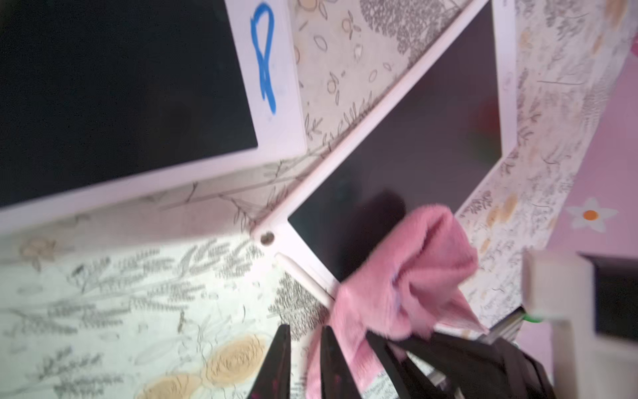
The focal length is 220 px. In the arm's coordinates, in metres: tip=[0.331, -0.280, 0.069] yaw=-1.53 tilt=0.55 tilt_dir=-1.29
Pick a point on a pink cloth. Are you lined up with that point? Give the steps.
Pink cloth: pixel (407, 276)
Going straight down, the gripper lands at: (269, 264)
Offset right in the image: about 0.094 m
Offset up in the image: about -0.023 m
Image right, in the arm's axes = (cos(yaw), sin(yaw)) = (cos(-1.53), sin(-1.53)) = (0.041, -0.999)
Image up, in the arm's axes = (-sin(yaw), cos(yaw)) = (0.999, 0.041)
Move = offset right * image right + offset up * image up = 0.094 * (0.041, -0.999) + (-0.023) * (0.999, 0.041) = (-0.019, -0.095) m
Goal = tip + move = (0.331, -0.280) + (-0.019, -0.095) = (0.312, -0.375) m
Length of the move = sqrt((-0.019)^2 + (-0.095)^2) = 0.097 m
Lined up (within 0.02 m)? 0.097 >= 0.02, so no
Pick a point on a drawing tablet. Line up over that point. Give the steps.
Drawing tablet: pixel (414, 138)
Going straight down, the gripper lands at: (269, 264)
Offset right in the image: about 0.115 m
Offset up in the image: about 0.067 m
Image right, in the arm's axes = (cos(yaw), sin(yaw)) = (cos(-1.53), sin(-1.53)) = (0.041, -0.999)
Image up, in the arm's axes = (-sin(yaw), cos(yaw)) = (0.999, 0.041)
Move = offset right * image right + offset up * image up = 0.115 * (0.041, -0.999) + 0.067 * (0.999, 0.041) = (0.072, -0.112) m
Goal = tip + move = (0.331, -0.280) + (0.072, -0.112) = (0.403, -0.392) m
Length of the move = sqrt(0.072^2 + (-0.112)^2) = 0.133 m
Already lined up (within 0.02 m)? 0.133 >= 0.02, so no
